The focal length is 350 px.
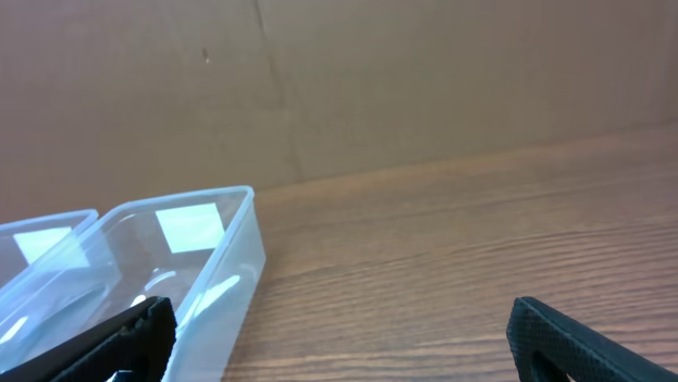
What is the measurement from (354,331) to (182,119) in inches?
18.47

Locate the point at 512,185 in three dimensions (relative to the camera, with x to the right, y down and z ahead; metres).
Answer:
(0.242, -0.008, 0.494)

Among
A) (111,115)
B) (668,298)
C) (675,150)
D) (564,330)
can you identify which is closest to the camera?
(564,330)

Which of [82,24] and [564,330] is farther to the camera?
[82,24]

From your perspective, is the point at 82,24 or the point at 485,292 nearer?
the point at 485,292

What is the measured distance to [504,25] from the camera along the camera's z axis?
0.521 metres

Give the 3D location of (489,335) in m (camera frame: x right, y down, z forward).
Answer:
(0.124, 0.120, 0.292)

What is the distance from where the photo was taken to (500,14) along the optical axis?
1.688 ft

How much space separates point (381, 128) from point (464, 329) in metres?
0.372

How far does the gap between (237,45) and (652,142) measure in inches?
25.49

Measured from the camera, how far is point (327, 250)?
0.441 m

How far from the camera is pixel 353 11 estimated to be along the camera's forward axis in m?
0.518

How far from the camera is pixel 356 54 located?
0.545m

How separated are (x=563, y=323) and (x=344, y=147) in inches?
21.67

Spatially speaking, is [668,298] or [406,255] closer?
[668,298]

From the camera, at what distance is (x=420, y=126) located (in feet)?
1.946

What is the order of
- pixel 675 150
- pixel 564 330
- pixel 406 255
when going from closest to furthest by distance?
pixel 564 330 < pixel 406 255 < pixel 675 150

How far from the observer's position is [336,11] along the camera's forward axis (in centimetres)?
51.9

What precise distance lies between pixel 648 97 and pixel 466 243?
0.435 metres

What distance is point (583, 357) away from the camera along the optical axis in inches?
2.65

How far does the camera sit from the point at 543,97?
0.565 meters

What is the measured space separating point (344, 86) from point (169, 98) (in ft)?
0.962

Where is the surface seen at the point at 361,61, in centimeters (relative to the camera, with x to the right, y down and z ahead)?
(3.6, -20.2, 54.9)
